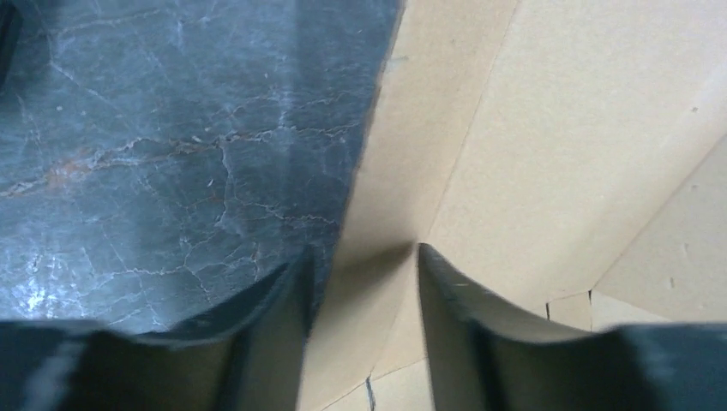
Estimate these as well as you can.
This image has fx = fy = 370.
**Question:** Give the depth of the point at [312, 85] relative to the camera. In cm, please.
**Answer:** 21.1

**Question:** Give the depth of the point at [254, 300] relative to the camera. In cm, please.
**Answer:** 8.9

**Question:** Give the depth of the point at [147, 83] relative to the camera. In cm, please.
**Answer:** 16.6

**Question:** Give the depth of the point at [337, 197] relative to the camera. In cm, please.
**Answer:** 21.4

